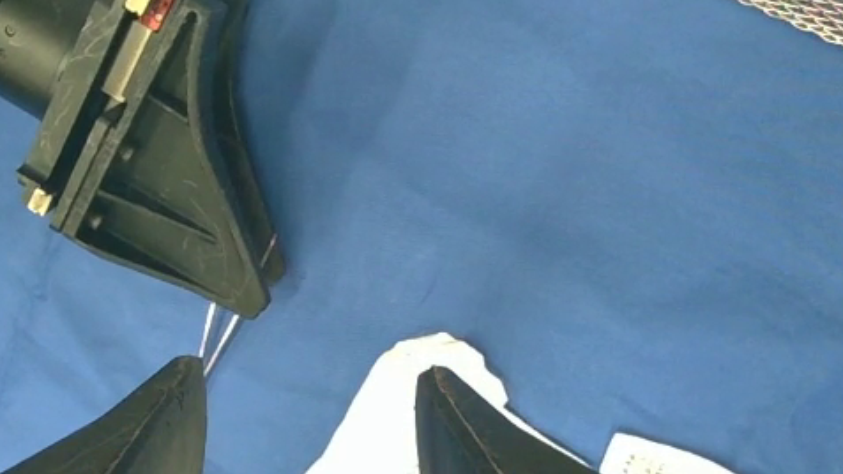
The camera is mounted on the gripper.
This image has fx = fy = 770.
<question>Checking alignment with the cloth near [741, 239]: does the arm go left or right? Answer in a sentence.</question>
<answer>The cloth near [741, 239] lies to the gripper's right.</answer>
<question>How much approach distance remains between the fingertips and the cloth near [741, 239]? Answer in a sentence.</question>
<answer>Along the gripper's pointing direction, the cloth near [741, 239] lies ahead of the fingertips by 11.0 centimetres.</answer>
